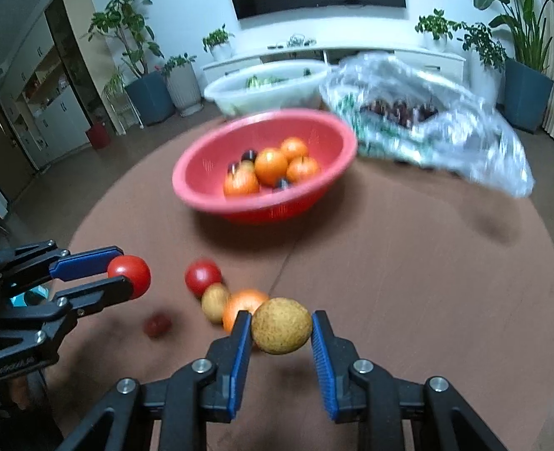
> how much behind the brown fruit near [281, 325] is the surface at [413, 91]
Depth difference is 21.1 cm.
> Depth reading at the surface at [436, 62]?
Approximately 123.9 cm.
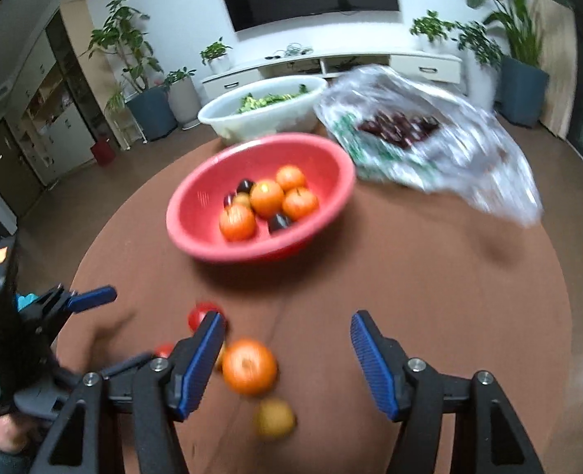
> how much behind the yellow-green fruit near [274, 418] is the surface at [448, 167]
Depth difference is 8.6 cm.
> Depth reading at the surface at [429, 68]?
Approximately 126.7 cm.
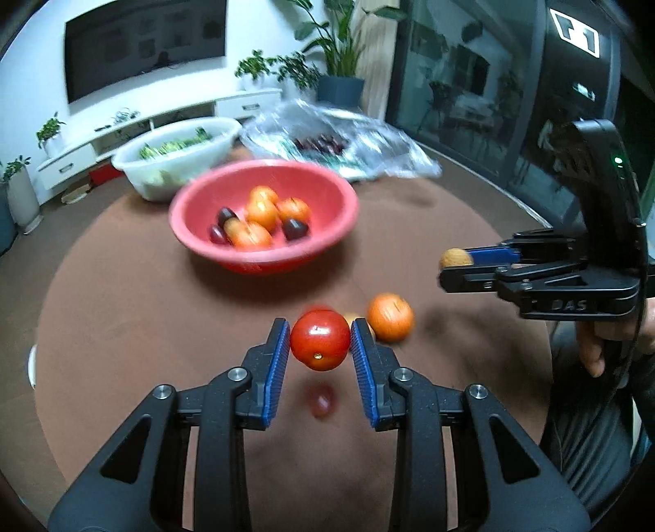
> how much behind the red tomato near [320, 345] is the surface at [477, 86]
Depth difference is 142.3 cm.
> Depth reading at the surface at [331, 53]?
Approximately 160.6 cm.
